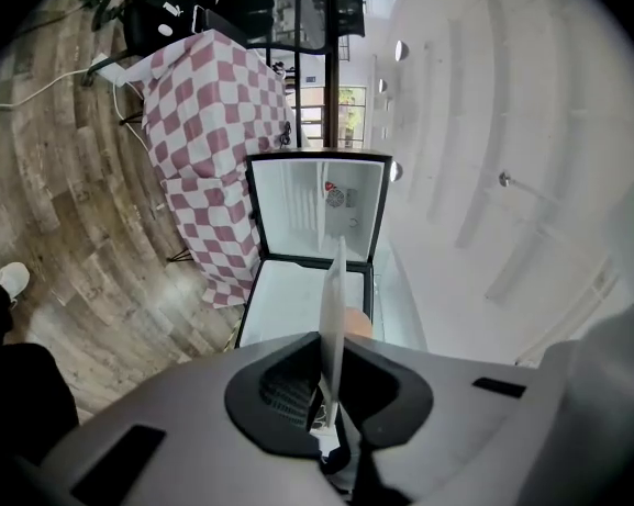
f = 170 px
Which is nearest the camera out of the spot at pixel (207, 152) and the spot at pixel (373, 235)?
Answer: spot at pixel (207, 152)
how far behind the spot at pixel (351, 289), depth-wise, is the spot at pixel (335, 188) (centimetres)?
Answer: 11.2
How far is the spot at pixel (351, 289) to the spot at pixel (271, 237) (centimetres)?
Answer: 39.9
Would you say the spot at pixel (271, 237) lies more than 37 cm from where the camera is? Return a boolean.
Answer: True
the camera and the spot at pixel (312, 231) more than 60 cm apart? Return a boolean.
Answer: True
